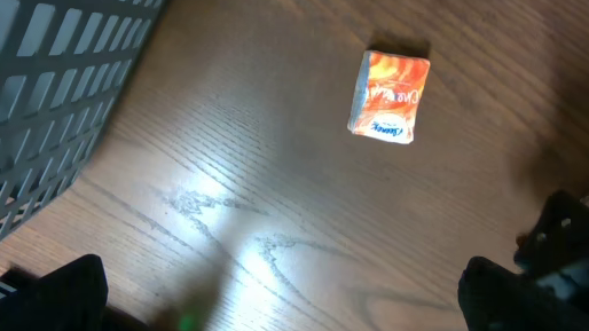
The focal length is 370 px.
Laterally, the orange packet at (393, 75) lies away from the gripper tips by 0.096 metres to the right.
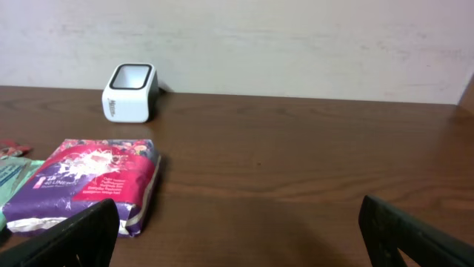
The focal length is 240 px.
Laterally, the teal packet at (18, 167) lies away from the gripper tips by 0.279 metres to the left.
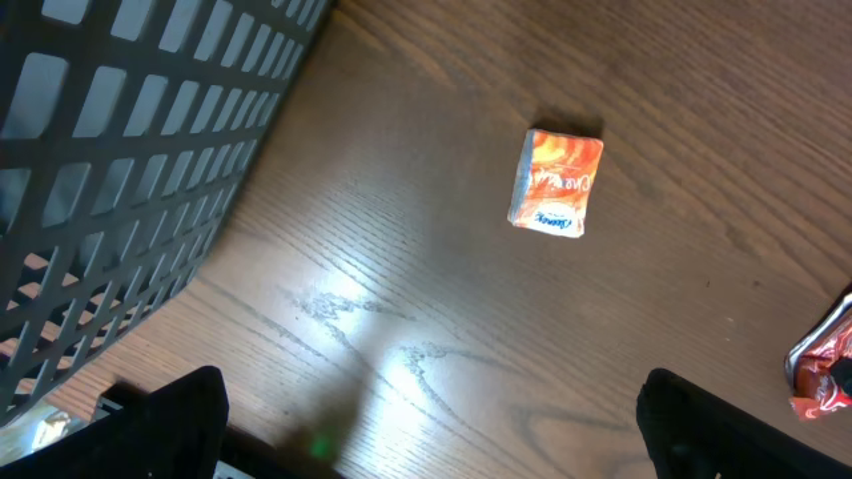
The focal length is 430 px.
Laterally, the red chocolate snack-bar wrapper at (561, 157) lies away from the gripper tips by 0.097 metres to the right.
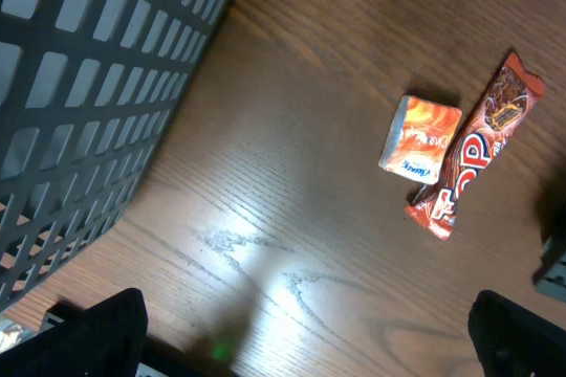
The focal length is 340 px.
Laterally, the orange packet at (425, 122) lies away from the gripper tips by 0.109 metres to the right.
